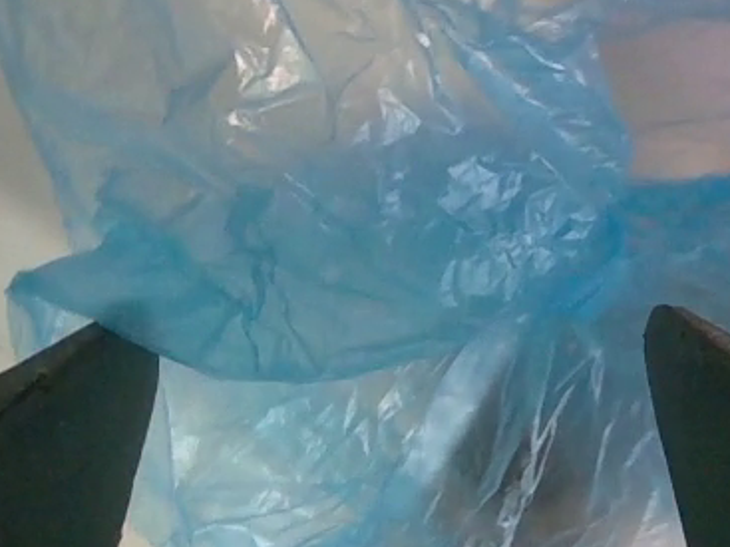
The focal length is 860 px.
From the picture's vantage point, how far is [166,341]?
5.82 inches

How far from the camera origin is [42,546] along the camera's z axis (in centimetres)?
10.7

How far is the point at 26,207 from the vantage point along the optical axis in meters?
0.29

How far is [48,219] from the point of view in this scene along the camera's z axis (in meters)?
0.29
